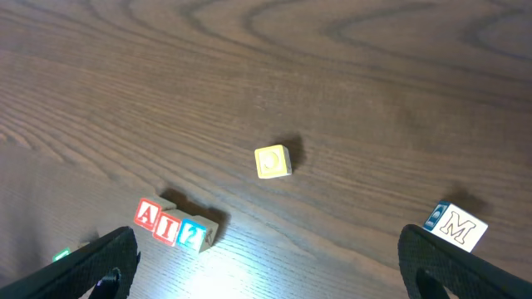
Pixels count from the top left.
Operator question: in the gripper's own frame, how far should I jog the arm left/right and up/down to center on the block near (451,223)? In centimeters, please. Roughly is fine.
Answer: right 15; down 8
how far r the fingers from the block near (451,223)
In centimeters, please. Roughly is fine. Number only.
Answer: 20
